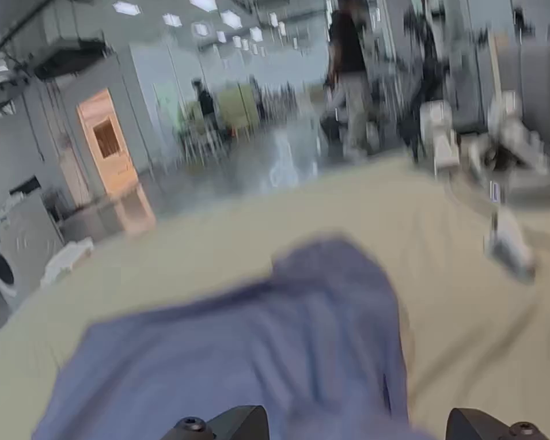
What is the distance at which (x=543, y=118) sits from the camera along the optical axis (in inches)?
26.53

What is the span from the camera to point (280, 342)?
1.424 ft

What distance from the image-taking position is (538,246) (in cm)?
41.3

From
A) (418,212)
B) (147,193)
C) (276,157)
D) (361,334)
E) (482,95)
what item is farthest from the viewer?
(147,193)

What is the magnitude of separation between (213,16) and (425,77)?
241.07 inches

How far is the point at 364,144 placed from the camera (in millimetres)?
3335

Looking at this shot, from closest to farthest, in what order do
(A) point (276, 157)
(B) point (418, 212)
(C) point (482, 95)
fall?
1. (B) point (418, 212)
2. (C) point (482, 95)
3. (A) point (276, 157)

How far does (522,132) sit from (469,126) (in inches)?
72.65

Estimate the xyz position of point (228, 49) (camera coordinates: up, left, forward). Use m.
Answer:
(3.815, 1.208, 6.889)

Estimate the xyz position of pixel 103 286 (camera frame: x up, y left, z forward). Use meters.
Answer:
(-0.169, 0.505, 0.870)

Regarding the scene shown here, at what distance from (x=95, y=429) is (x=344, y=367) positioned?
38.5 cm

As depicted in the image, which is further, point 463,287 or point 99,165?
point 99,165

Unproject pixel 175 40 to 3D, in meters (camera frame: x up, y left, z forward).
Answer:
(4.061, 2.455, 6.751)

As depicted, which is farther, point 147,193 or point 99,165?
point 99,165

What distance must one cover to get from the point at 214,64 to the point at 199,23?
109.4cm

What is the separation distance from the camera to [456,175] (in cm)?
77.6

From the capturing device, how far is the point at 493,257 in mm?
435

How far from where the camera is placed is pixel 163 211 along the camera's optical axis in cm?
398.7

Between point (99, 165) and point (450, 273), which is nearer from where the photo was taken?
point (450, 273)

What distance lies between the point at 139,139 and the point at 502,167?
7.572 metres

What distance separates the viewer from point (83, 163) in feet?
23.718

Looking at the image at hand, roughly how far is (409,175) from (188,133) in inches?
269.58

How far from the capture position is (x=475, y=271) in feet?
1.384
